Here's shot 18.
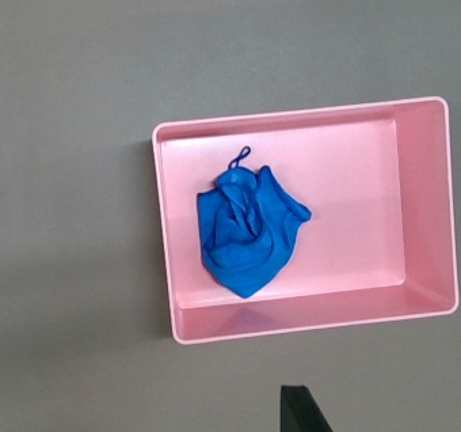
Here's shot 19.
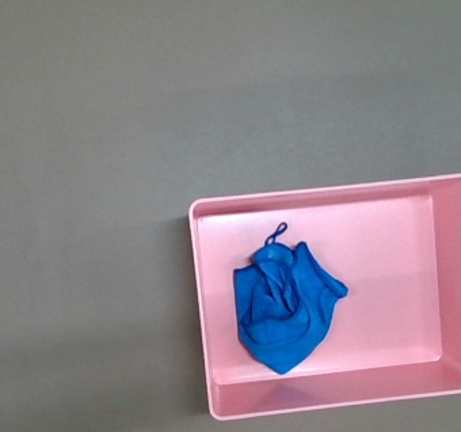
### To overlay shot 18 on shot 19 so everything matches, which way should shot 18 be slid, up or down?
Down.

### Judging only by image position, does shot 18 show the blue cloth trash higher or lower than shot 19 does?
Higher.

